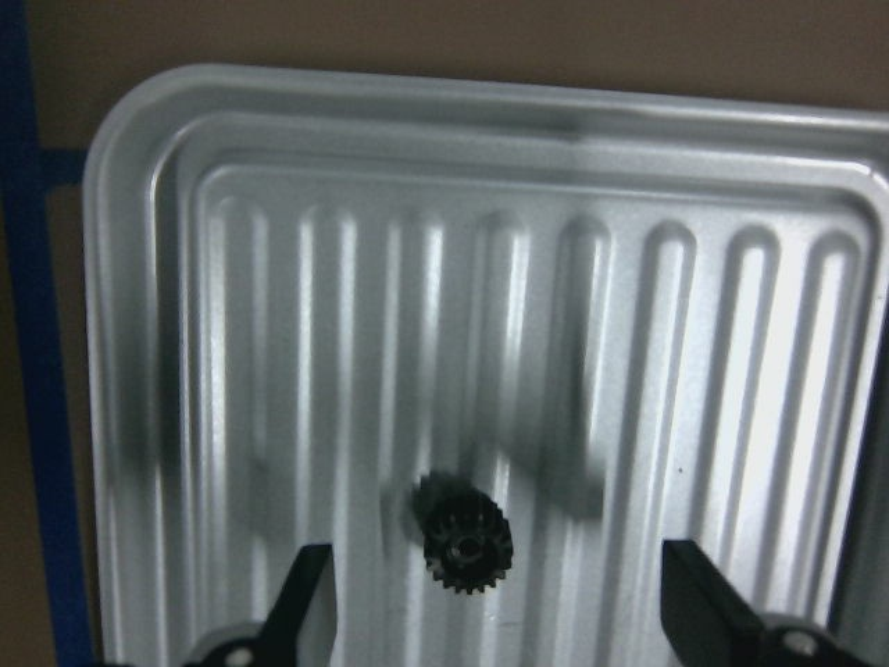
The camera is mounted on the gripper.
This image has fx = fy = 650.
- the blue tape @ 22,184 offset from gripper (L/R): left 10.9 centimetres
